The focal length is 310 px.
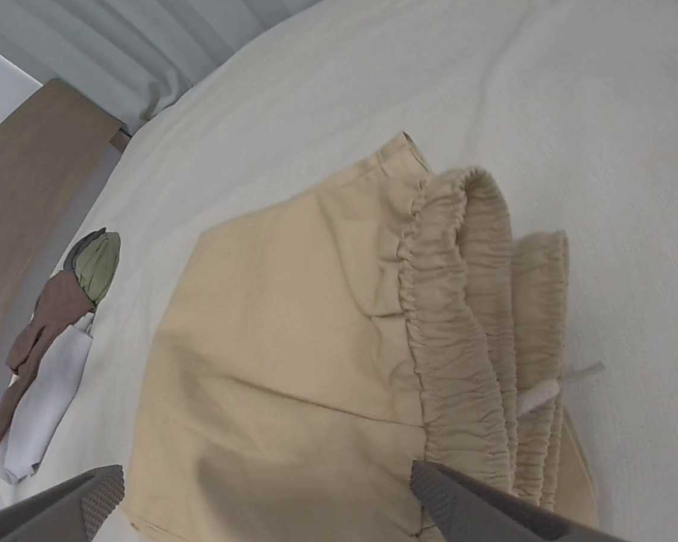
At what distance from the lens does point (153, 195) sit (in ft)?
1.70

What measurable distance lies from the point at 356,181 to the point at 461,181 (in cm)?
10.5

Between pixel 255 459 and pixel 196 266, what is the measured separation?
0.17 metres

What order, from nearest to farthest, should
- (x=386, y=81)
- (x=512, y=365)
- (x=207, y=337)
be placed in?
(x=512, y=365)
(x=207, y=337)
(x=386, y=81)

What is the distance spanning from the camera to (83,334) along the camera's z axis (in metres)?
0.35

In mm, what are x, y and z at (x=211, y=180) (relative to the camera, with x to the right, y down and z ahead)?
(-168, -129, 397)

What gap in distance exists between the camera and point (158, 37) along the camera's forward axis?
895 millimetres

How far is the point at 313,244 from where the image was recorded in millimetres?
188

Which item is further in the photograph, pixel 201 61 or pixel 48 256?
pixel 201 61

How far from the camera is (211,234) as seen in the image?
10.16 inches

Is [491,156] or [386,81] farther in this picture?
[386,81]

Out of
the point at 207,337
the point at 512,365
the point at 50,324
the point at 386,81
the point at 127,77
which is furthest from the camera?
the point at 127,77

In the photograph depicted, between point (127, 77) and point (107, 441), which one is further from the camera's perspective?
point (127, 77)

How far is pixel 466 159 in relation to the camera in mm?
202

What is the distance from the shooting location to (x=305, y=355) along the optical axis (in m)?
0.15

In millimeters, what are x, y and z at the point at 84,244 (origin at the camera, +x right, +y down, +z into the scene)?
(-485, -68, 476)

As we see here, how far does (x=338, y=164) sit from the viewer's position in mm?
268

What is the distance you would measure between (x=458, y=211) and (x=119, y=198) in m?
0.84

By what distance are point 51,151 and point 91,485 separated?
134.8 centimetres

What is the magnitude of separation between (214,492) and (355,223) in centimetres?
15.6

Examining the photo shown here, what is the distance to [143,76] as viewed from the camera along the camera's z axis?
987 mm

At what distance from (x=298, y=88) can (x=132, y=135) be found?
117.4 cm

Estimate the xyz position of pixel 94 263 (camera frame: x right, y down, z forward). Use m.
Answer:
(-0.416, -0.025, 0.432)
